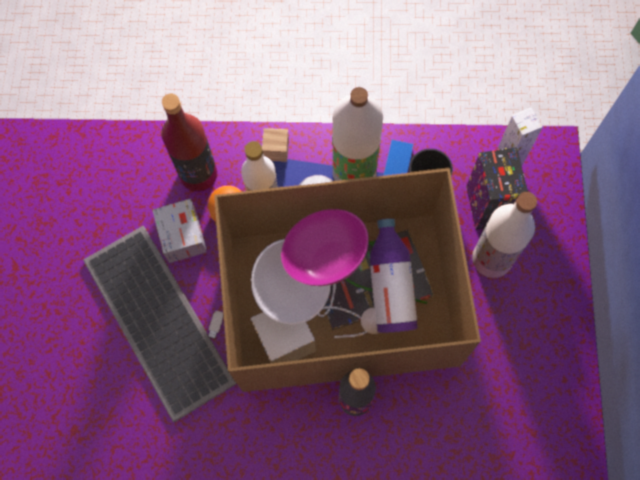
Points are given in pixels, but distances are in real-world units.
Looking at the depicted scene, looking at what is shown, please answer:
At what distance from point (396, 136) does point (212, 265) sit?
0.449 meters

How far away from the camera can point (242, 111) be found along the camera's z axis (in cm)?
245.0

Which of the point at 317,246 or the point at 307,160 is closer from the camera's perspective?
the point at 317,246

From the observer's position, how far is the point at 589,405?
1.495 m

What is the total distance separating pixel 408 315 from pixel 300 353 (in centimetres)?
21.1

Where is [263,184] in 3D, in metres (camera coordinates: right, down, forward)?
(-0.101, -0.099, 1.490)

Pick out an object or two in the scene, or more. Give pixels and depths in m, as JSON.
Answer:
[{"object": "bottle", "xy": [392, 281], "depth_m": 1.414}]

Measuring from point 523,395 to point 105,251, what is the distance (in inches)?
32.38

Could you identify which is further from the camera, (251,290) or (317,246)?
(251,290)

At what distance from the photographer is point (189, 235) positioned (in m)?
1.547

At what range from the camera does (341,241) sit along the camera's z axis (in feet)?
4.703

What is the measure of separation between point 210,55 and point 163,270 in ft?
3.688

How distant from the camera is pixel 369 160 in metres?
1.508

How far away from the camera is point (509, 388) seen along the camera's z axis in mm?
1507

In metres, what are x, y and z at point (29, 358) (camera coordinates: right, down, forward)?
(-0.537, 0.219, 1.538)

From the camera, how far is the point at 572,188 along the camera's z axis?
1.630m

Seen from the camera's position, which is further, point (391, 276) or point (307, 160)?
point (307, 160)

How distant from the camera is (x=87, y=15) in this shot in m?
2.565
